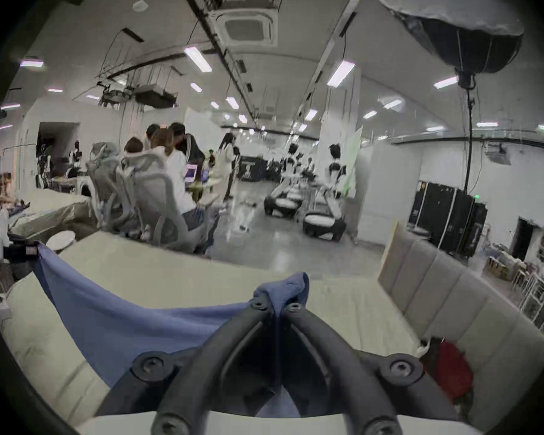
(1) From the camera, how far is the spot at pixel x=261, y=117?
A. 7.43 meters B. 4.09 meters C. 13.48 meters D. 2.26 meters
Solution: A
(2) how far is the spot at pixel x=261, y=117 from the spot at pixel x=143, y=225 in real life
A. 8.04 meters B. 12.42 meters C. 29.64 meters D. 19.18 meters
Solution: A
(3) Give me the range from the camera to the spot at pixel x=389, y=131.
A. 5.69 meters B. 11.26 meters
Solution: A
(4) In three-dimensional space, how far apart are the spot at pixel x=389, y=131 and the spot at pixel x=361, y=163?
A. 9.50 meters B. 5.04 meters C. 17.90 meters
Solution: B
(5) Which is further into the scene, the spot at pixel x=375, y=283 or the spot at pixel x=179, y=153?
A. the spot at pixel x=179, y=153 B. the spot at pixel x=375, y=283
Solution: A
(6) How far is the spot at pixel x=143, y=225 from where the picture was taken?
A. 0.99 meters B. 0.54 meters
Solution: A
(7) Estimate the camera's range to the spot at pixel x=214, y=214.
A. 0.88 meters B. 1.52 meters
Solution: B
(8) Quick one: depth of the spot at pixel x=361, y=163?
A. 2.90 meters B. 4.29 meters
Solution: A
